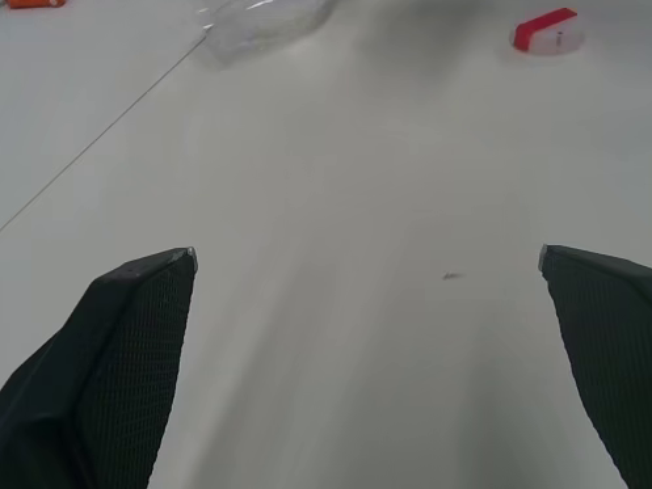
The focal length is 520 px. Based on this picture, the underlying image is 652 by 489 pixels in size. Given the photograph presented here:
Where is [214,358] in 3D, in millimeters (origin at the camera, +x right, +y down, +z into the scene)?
(-40, 41, 189)

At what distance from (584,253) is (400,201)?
0.421ft

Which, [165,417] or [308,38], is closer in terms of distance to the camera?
[165,417]

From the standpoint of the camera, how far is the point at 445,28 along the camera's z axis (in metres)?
0.305

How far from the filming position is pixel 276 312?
19.7 centimetres

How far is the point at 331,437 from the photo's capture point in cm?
16.2

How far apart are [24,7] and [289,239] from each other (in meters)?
0.444

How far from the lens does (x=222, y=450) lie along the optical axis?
0.166 m

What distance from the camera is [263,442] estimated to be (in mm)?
166

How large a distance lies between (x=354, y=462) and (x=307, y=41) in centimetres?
26.2

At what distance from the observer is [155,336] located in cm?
8.1

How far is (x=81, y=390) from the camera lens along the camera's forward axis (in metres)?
0.061

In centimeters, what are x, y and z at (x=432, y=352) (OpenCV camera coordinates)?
(3.5, 3.5, 17.2)

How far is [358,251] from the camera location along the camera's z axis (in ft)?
0.683

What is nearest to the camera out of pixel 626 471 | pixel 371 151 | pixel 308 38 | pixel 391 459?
pixel 626 471

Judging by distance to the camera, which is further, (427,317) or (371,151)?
(371,151)

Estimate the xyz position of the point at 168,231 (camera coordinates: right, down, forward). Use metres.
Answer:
(-0.071, -0.006, 0.237)

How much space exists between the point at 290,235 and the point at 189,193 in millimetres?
63

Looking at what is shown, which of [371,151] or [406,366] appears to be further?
[371,151]

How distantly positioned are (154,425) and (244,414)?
0.324ft

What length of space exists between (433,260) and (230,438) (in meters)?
0.096

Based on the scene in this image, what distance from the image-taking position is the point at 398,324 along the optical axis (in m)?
0.183

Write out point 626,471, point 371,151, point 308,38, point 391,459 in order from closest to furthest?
point 626,471, point 391,459, point 371,151, point 308,38
